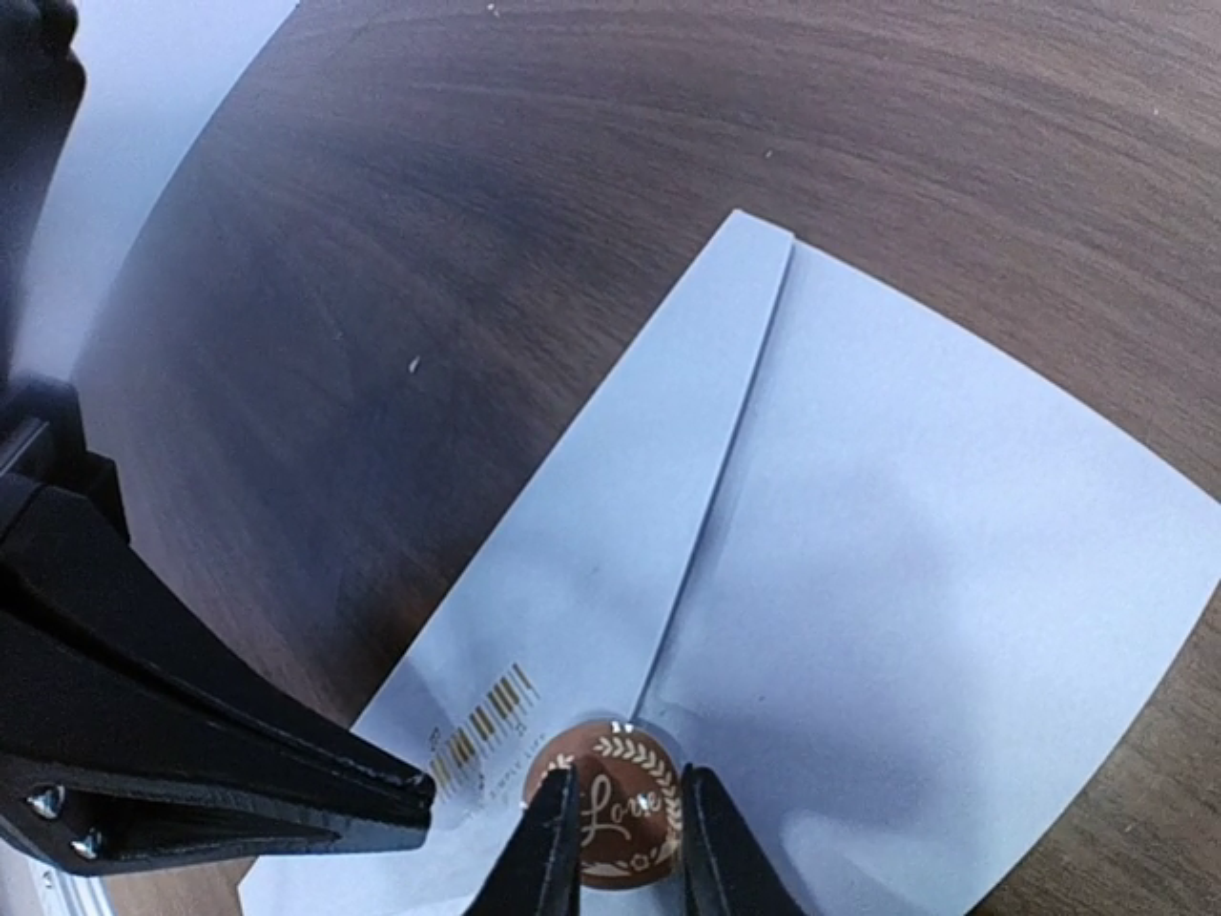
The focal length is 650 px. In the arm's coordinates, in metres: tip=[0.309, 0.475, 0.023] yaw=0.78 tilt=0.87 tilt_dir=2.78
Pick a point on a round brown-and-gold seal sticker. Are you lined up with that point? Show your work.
Round brown-and-gold seal sticker: pixel (607, 817)
Going straight down, the gripper lands at: (630, 800)
Gap right in the picture ≈ -0.004 m
Gap up in the picture ≈ -0.004 m
Picture right, in the arm's axes = (cos(yaw), sin(yaw)) = (cos(0.78), sin(0.78)) = (0.711, 0.703)
Picture up, in the arm's axes = (-sin(yaw), cos(yaw)) = (-0.703, 0.711)
Move = gap right × picture right + gap up × picture up = -0.004 × (0.711, 0.703) + (-0.004) × (-0.703, 0.711) = (0.000, -0.006) m
Target = tip + move = (0.309, 0.475) + (0.000, -0.006) = (0.309, 0.469) m
Distance to move = √(0.000² + (-0.006)²) = 0.006 m
Lined up (within 0.02 m)? 0.006 < 0.02, so yes
